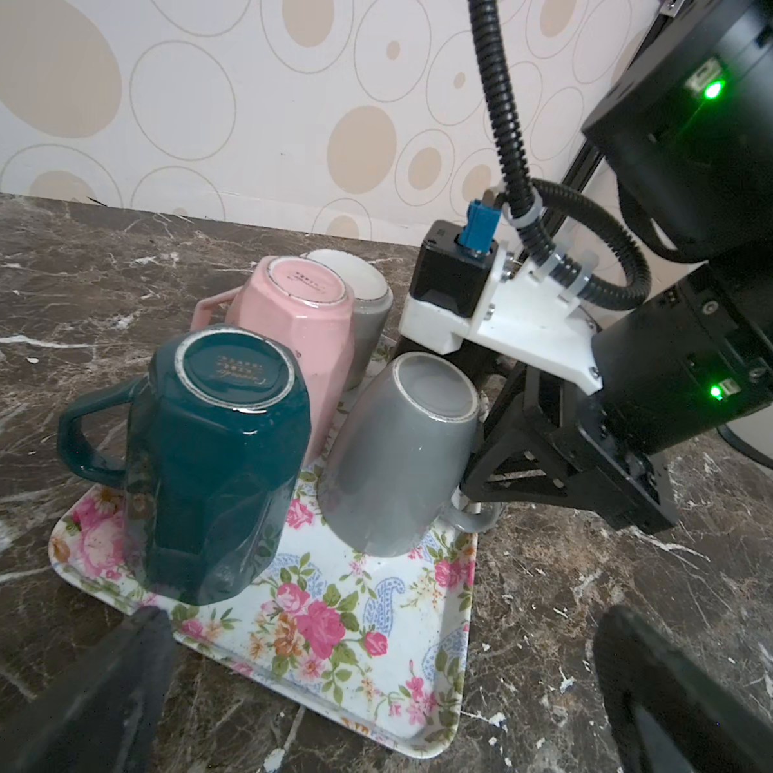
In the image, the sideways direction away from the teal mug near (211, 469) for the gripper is right.
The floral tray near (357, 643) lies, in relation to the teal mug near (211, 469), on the right side of it in the image.
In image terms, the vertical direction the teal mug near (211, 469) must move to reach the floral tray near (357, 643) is down.
